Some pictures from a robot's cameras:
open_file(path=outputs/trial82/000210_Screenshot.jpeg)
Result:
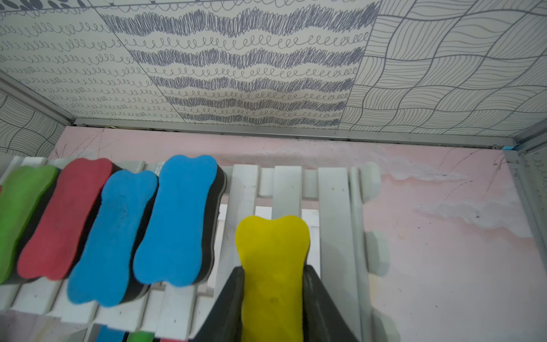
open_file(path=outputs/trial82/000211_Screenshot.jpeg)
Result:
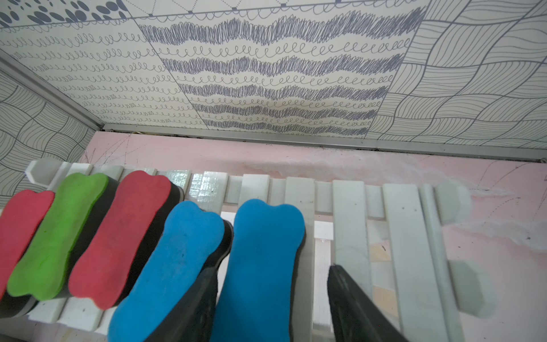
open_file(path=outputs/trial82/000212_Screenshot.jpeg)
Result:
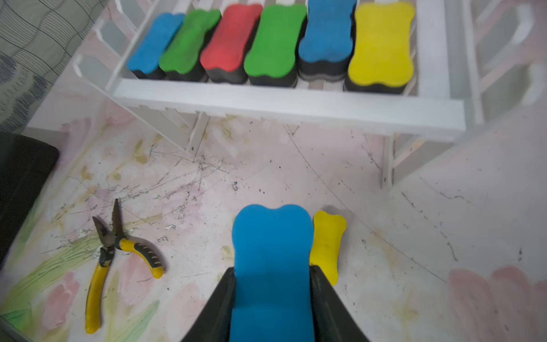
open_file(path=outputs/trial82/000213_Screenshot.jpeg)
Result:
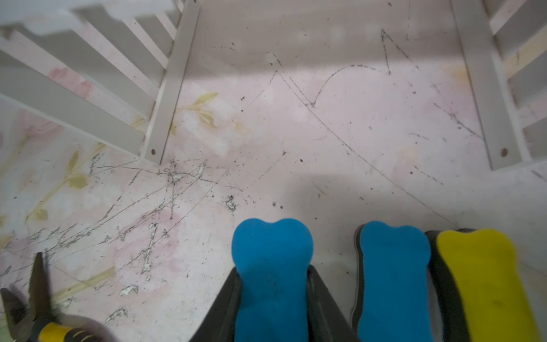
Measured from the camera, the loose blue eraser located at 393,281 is 112 millimetres away.
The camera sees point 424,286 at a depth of 109 millimetres.
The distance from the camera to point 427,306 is 106 millimetres.
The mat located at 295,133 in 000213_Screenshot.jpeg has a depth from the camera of 175 millimetres.
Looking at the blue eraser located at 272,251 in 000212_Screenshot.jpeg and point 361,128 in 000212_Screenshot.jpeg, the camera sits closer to the blue eraser located at 272,251 in 000212_Screenshot.jpeg.
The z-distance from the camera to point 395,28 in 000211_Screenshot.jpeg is 250 millimetres.
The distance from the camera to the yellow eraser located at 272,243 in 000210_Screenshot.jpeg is 93 millimetres.
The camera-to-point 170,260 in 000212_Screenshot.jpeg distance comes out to 266 millimetres.
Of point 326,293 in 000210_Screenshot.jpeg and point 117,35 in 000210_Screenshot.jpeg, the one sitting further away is point 117,35 in 000210_Screenshot.jpeg.
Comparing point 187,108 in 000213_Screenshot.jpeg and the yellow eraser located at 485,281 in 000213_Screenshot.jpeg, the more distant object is point 187,108 in 000213_Screenshot.jpeg.
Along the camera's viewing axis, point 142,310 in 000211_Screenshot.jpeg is 93 millimetres out.
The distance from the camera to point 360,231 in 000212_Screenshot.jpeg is 229 millimetres.
